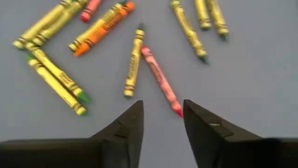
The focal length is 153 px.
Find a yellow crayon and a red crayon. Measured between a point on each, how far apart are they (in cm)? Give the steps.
Yellow crayon: at (133, 62), depth ≈ 17.2 cm
Red crayon: at (160, 80), depth ≈ 17.2 cm
Gap across the image ≈ 3.6 cm
Depth gap = 17.2 − 17.2 = 0.0 cm
Distance = √(gap across the image² + depth gap²) = √(3.6² + 0.0²) = 3.6 cm
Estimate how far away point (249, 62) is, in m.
0.195
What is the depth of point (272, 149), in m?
0.037
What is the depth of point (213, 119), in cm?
7.4
